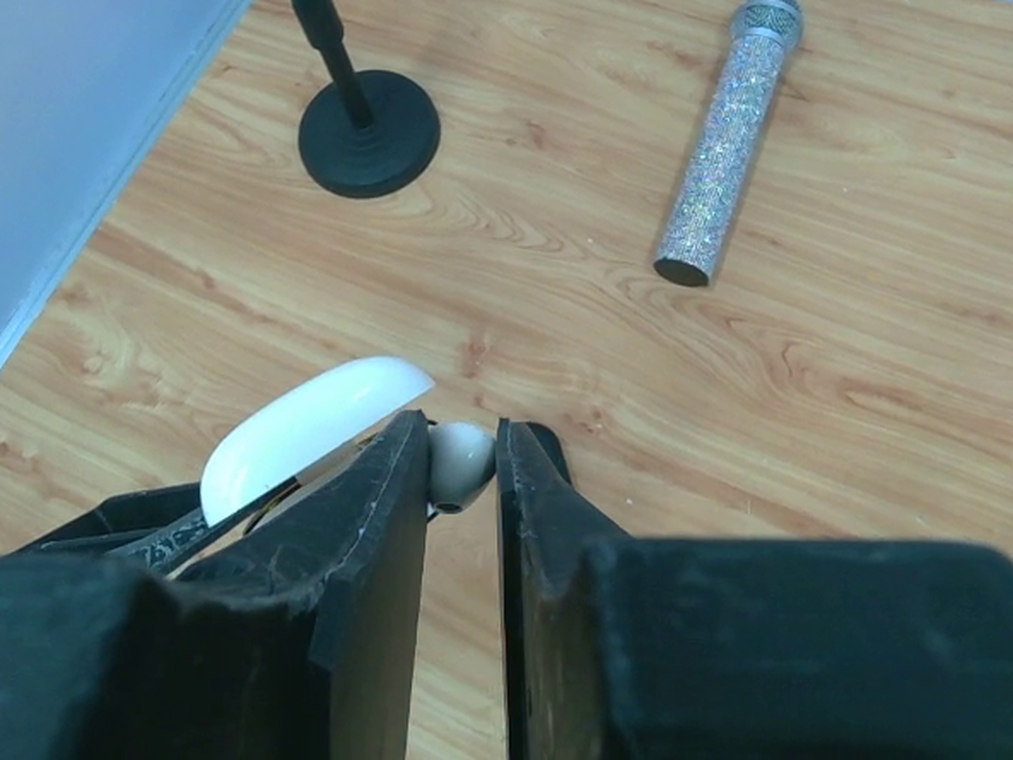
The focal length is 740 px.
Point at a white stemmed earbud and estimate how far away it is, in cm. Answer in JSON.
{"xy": [463, 444], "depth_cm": 14.8}
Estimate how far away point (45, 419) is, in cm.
52.1
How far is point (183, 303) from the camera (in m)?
0.541
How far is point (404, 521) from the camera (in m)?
0.101
